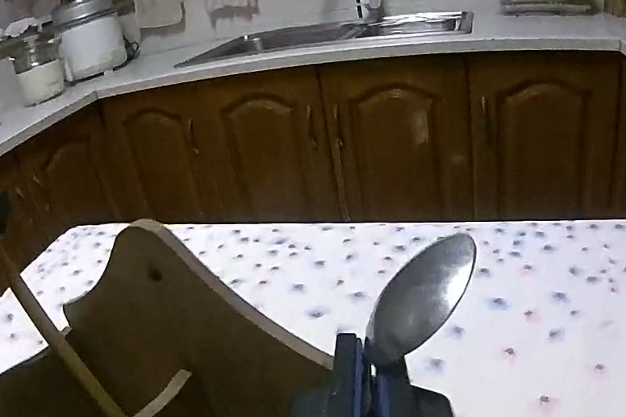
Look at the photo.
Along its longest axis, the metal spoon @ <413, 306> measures 0.036 m.
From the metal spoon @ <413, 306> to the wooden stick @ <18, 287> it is 0.158 m.
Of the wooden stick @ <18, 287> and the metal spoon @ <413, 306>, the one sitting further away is the wooden stick.
